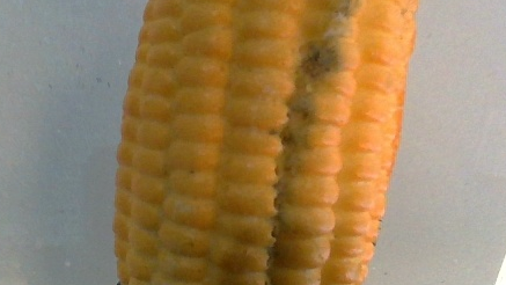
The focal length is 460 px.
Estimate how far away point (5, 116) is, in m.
0.15
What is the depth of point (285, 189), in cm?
6.0
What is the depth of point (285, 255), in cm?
6.1
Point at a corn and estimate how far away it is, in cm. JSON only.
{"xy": [264, 95], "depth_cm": 6.0}
